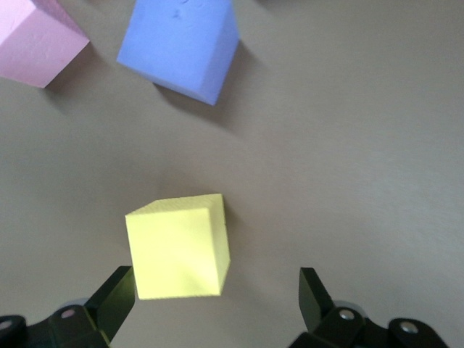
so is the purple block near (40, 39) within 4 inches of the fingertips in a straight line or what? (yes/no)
No.

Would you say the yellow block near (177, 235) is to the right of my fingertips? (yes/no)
No.

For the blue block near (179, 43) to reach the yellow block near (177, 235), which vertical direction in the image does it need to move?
down

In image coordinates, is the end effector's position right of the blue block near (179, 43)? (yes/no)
Yes.

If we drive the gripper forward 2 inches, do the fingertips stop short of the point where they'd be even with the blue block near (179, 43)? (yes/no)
No.

